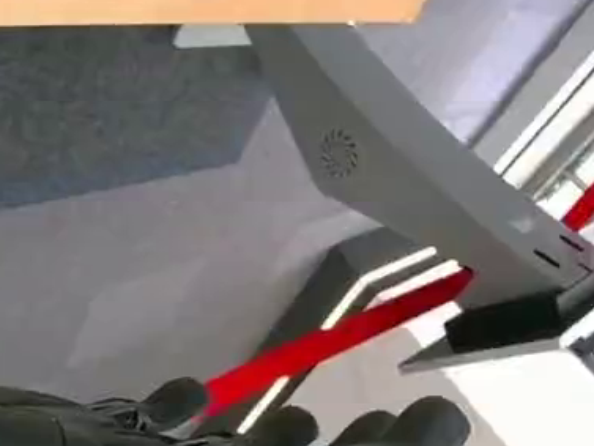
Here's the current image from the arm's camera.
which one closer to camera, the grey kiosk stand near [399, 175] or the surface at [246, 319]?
the grey kiosk stand near [399, 175]
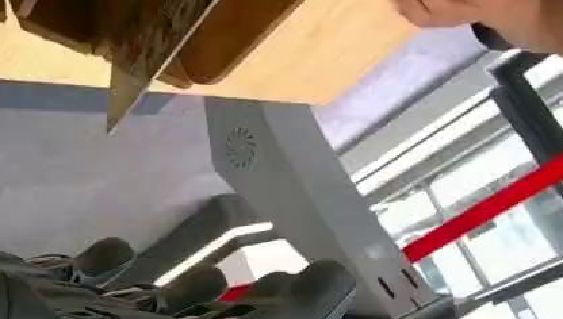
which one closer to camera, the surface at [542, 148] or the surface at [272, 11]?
the surface at [272, 11]
